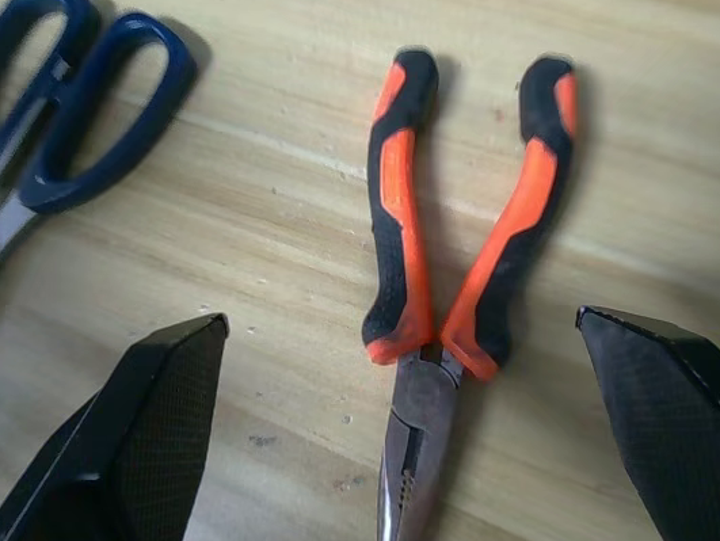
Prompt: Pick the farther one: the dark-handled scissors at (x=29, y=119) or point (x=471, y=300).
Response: dark-handled scissors at (x=29, y=119)

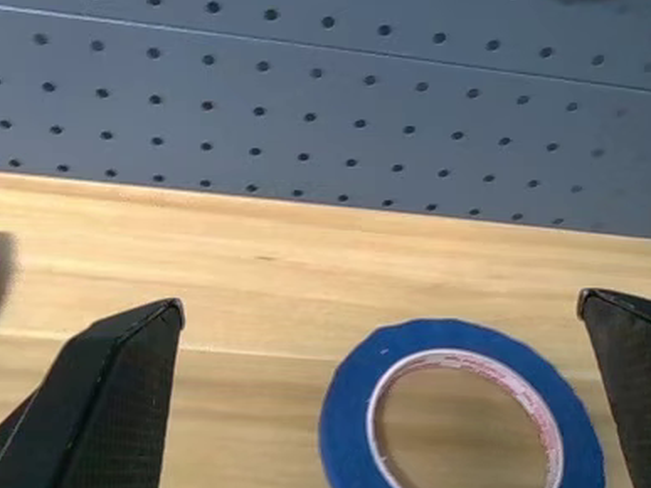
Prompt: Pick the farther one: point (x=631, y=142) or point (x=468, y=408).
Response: point (x=631, y=142)

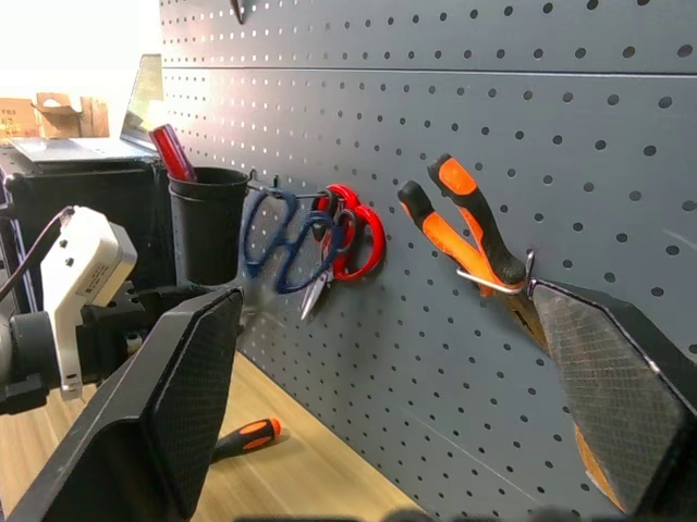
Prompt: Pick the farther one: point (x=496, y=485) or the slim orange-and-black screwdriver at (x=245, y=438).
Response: slim orange-and-black screwdriver at (x=245, y=438)

